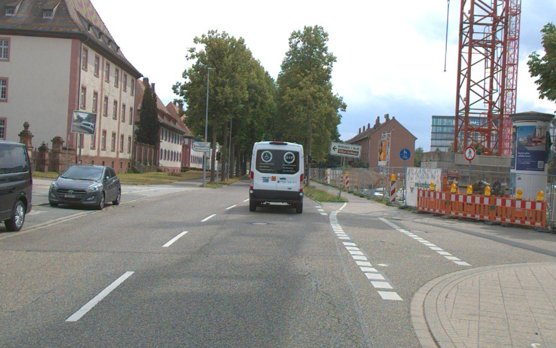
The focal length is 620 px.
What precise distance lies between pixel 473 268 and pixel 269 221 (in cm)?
833

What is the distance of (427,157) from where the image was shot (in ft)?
113

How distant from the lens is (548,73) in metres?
23.1

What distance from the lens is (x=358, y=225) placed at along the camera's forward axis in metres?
18.4

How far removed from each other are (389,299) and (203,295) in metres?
2.26

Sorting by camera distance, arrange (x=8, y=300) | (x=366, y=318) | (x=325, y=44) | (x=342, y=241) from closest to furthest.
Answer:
(x=366, y=318) < (x=8, y=300) < (x=342, y=241) < (x=325, y=44)

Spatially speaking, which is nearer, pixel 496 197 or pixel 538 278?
pixel 538 278

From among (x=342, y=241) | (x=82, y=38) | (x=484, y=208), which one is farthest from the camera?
(x=82, y=38)

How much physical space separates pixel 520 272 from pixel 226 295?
541cm

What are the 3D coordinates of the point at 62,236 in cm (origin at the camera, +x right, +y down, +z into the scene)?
(-468, 130, 1337)

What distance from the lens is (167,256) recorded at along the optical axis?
10.6 m

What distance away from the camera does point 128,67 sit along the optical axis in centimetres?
6902

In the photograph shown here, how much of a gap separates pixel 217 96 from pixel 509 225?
111ft

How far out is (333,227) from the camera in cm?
1728

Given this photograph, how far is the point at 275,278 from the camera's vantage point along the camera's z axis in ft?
28.2

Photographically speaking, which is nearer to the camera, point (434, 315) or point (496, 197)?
point (434, 315)

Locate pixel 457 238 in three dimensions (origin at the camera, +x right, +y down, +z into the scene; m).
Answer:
(4.79, 1.64, 16.51)

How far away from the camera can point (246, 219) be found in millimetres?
18639

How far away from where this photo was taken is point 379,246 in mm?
13144

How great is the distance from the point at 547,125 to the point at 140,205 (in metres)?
16.1

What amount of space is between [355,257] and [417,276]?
6.25 feet

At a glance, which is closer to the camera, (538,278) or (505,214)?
(538,278)

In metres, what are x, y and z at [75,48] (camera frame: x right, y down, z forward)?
(-17.50, -10.34, 53.18)
